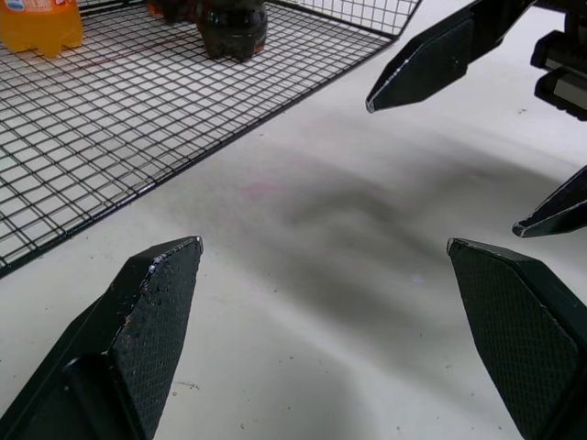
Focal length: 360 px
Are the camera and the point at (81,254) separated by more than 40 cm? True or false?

False

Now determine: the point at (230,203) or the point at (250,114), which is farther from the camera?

point at (250,114)

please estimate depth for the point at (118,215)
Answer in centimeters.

17.4

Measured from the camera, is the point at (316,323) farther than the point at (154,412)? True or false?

True

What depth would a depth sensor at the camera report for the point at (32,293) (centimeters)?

14.0

